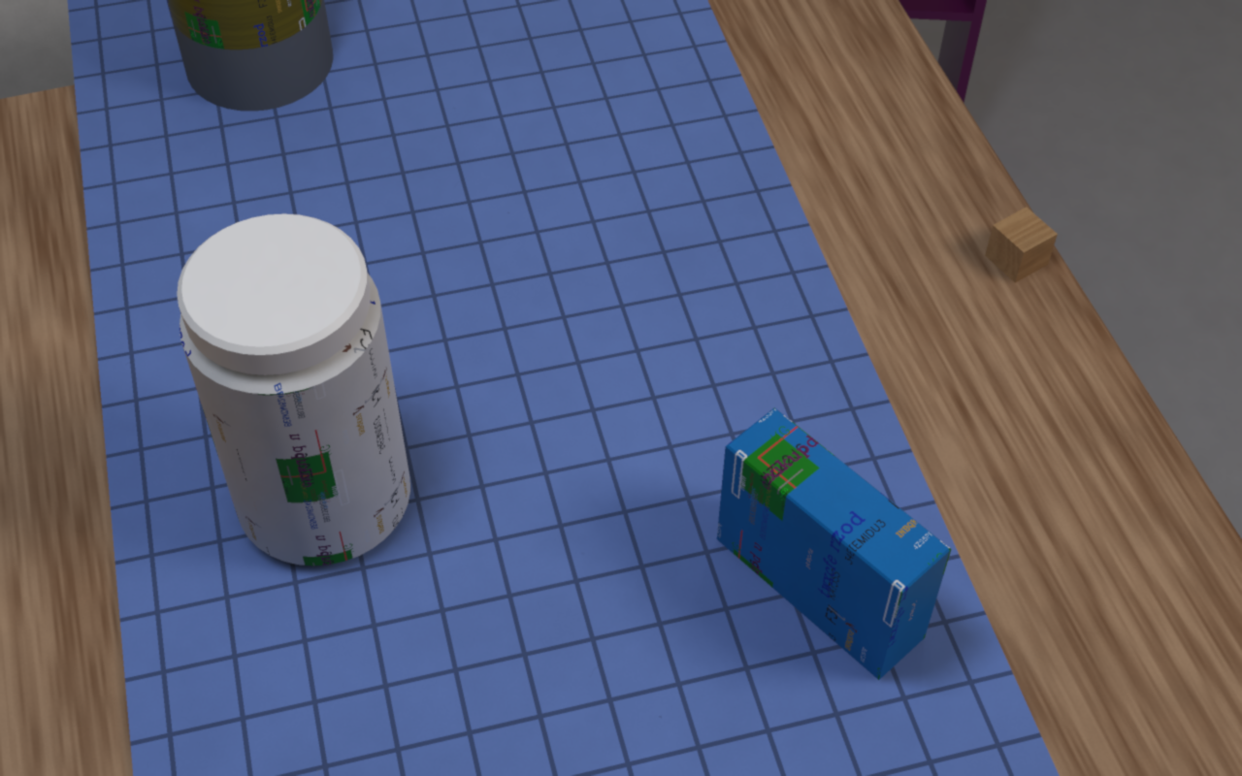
Which has the larger distance to the camera, the cube at pixel 1021,244 or the jar at pixel 296,386? Answer: cube
What's the camera depth reading for the box at pixel 830,542 in meters? Just the number. Answer: 0.607
How far is the surface at 278,721 from me, looking through this camera in meters? Just the number. Answer: 0.628
